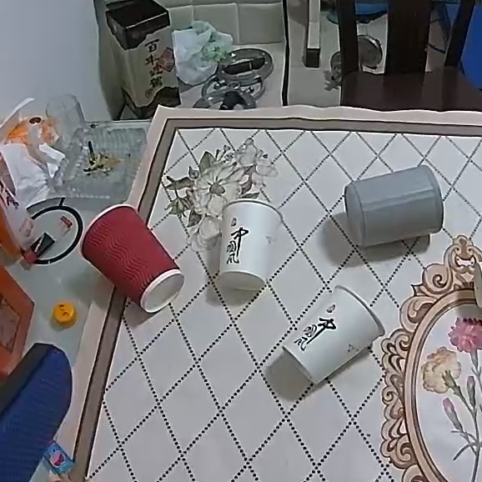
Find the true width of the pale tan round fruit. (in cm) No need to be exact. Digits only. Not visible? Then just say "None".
None
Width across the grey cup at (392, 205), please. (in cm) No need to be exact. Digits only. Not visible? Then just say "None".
8
